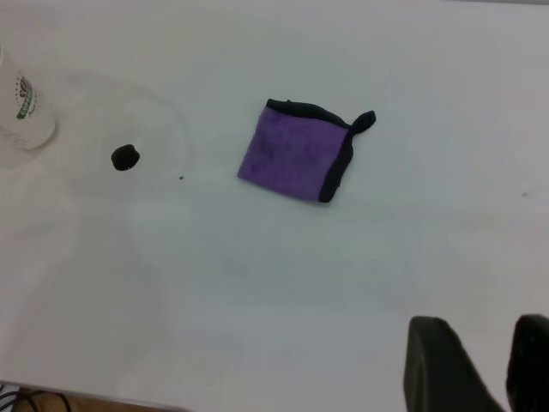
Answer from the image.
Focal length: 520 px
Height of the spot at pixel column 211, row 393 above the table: 0 millimetres
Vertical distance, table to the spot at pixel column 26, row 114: 47 millimetres
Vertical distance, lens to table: 478 millimetres
